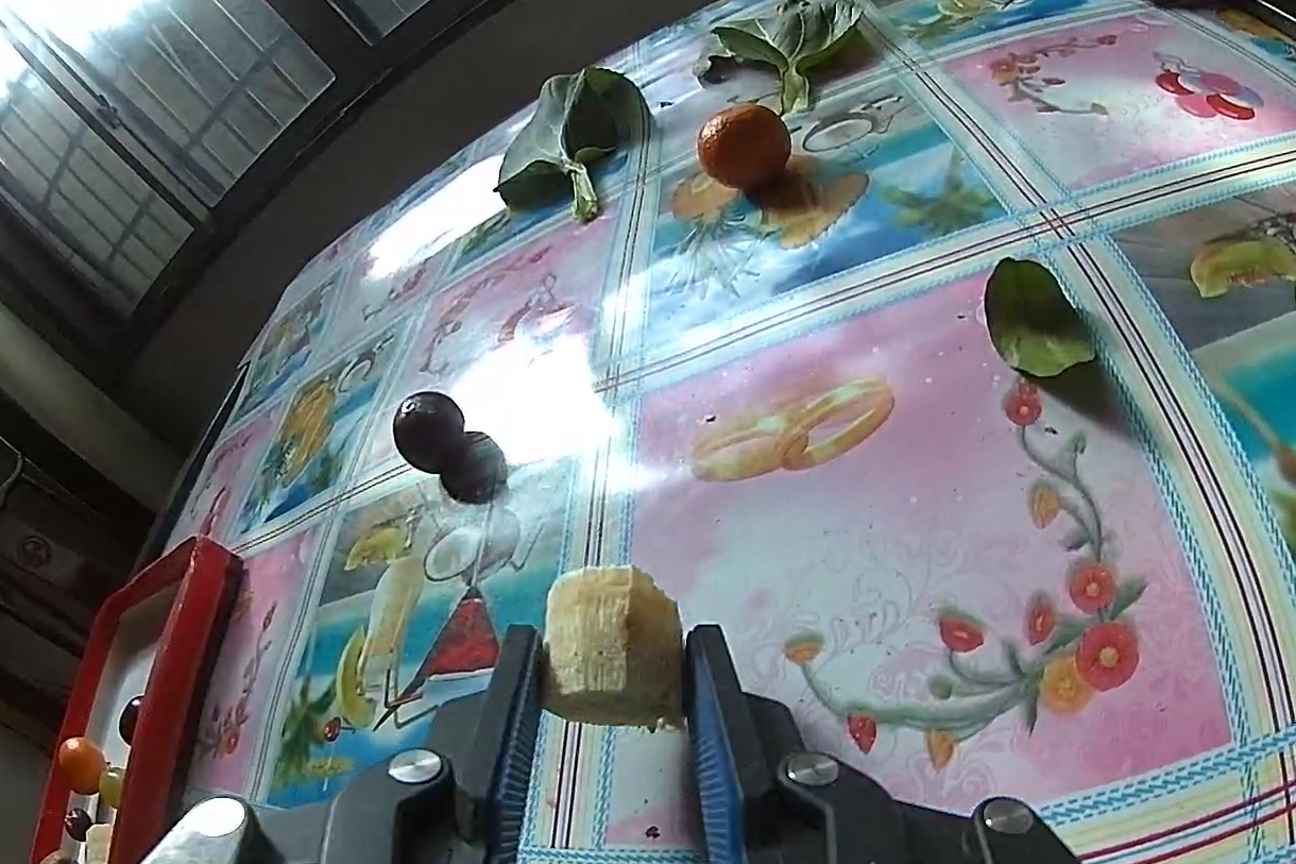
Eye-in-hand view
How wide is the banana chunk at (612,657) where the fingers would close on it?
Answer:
1 inch
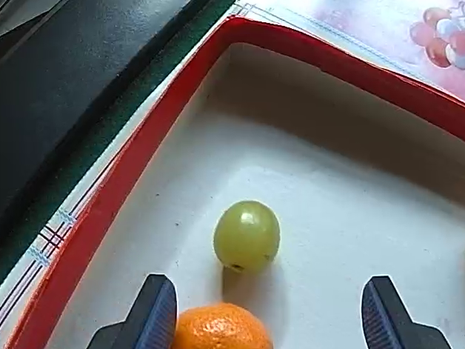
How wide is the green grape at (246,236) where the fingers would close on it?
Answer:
1 inch
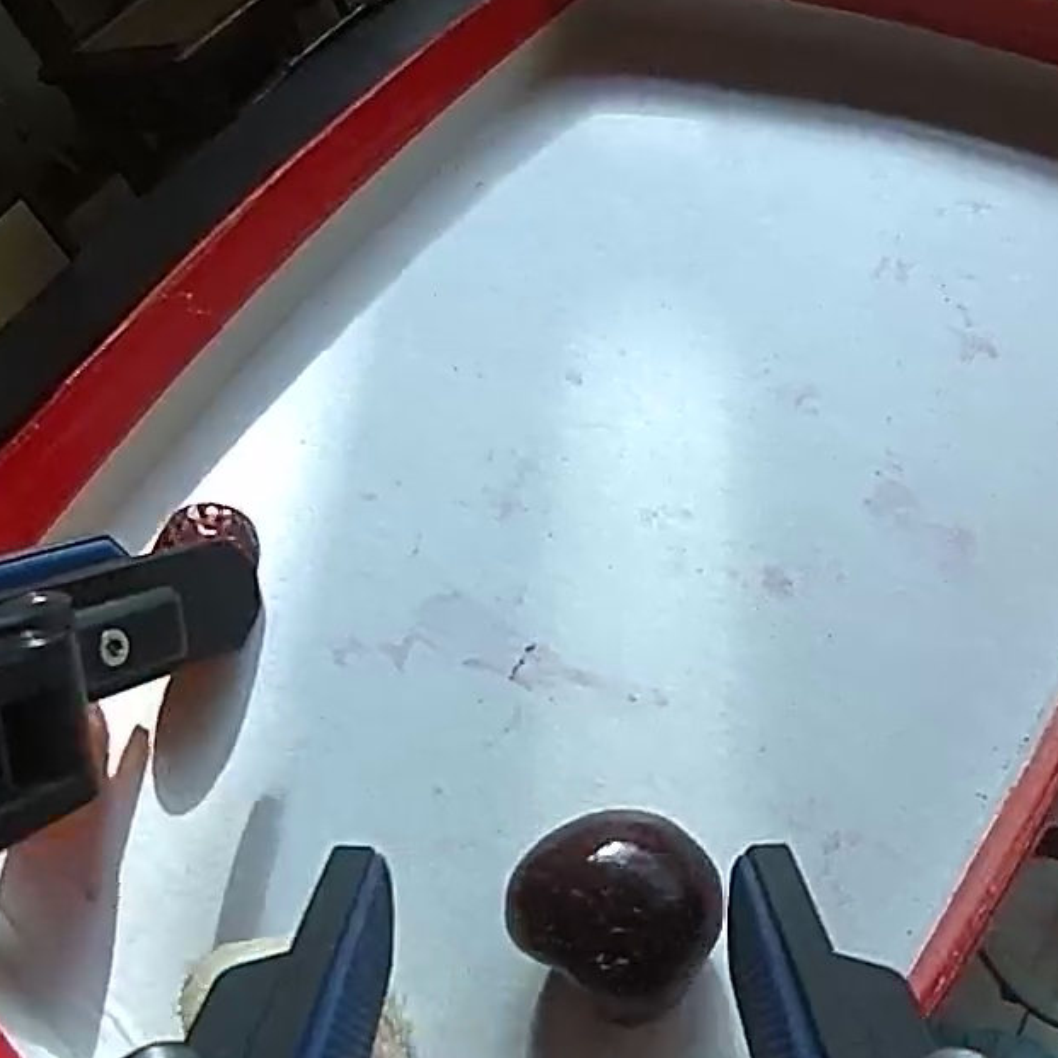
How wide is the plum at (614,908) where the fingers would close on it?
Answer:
1 inch
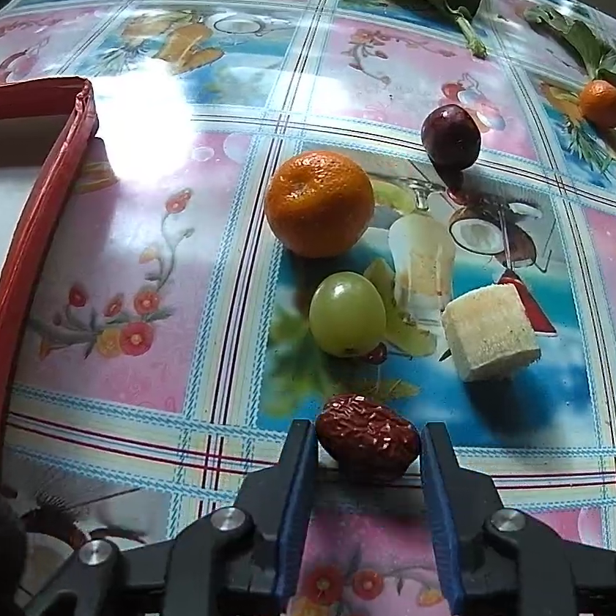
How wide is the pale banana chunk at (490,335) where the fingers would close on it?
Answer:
1 inch
